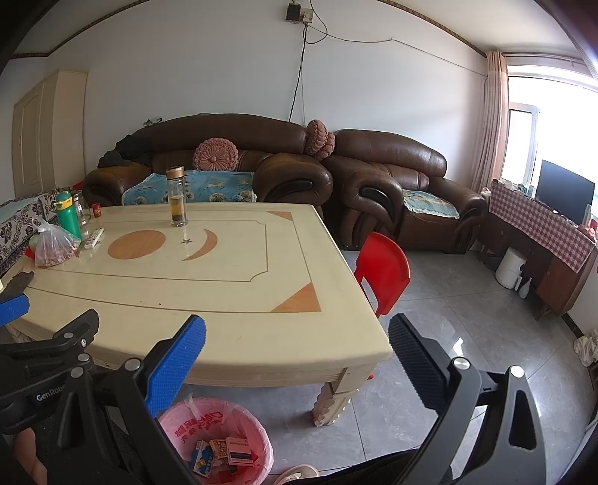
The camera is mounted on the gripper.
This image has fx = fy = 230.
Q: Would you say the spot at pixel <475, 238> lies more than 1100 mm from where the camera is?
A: yes
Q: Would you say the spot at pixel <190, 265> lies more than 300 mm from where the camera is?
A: yes
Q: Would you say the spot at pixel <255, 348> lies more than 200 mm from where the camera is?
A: yes
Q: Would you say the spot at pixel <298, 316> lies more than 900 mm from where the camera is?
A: no
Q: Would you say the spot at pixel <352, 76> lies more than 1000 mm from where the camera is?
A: yes
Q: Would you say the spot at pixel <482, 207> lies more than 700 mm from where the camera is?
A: yes
